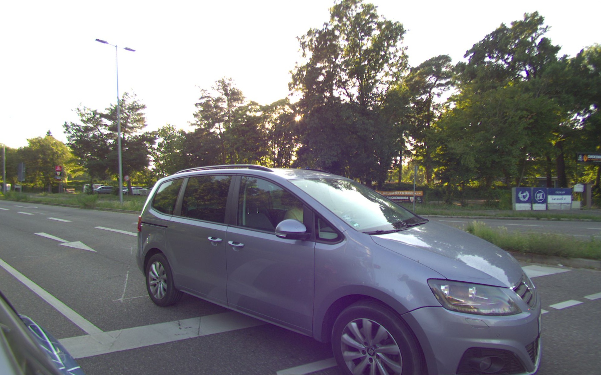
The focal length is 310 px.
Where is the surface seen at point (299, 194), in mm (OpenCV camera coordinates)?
(33, 75, 2906)

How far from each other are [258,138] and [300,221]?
48.9 metres

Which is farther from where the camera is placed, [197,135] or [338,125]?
[197,135]

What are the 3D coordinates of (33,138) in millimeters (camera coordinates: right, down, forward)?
(-60513, -10775, 72153)

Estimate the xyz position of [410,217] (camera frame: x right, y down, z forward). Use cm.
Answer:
(127, 34, 345)

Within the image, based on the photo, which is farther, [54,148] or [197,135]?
[54,148]

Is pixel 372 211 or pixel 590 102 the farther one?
pixel 590 102

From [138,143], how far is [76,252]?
4637 cm

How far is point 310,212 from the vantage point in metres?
4.43

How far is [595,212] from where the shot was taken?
2052cm

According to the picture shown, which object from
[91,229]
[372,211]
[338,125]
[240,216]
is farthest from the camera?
[338,125]

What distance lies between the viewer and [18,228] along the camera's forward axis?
11733mm

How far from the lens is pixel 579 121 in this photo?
994 inches

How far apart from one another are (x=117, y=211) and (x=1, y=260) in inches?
479

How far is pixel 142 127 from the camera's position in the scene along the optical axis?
4810 cm

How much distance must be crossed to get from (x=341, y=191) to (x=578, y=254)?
17.1 feet

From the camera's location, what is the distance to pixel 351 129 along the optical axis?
26294mm

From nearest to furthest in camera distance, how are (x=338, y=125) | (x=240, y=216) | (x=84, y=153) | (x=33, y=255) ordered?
1. (x=240, y=216)
2. (x=33, y=255)
3. (x=338, y=125)
4. (x=84, y=153)

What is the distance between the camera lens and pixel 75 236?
958 cm

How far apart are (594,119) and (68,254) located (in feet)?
113

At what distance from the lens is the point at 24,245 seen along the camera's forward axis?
324 inches

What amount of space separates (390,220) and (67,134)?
4916 centimetres

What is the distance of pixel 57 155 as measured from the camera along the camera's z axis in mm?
70847
